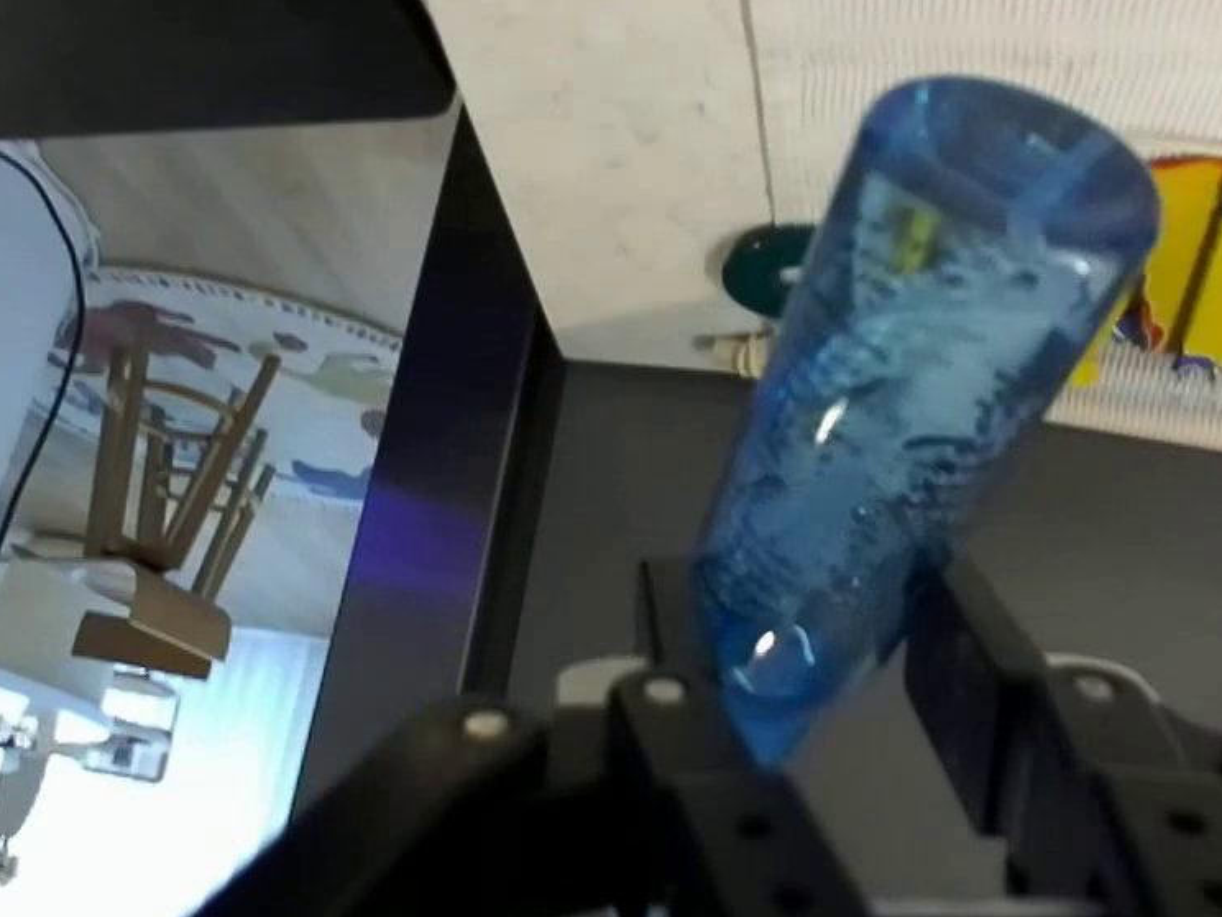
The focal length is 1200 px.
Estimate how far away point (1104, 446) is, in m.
0.511
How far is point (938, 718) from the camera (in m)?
0.153
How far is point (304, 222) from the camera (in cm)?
227.4
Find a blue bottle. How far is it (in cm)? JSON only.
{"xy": [986, 237], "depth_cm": 12.1}
